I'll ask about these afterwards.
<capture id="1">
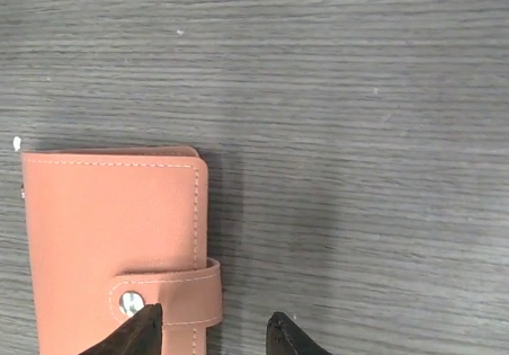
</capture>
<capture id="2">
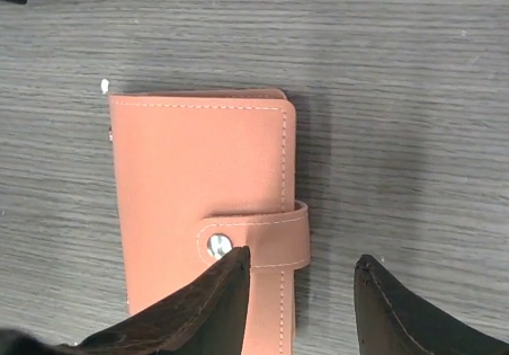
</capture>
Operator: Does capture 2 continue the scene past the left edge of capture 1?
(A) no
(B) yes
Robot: B
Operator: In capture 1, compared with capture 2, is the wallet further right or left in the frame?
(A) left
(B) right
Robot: A
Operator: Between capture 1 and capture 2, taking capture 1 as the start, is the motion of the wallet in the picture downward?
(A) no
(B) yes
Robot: A
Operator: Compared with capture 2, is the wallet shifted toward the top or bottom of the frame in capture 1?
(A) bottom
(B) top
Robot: A
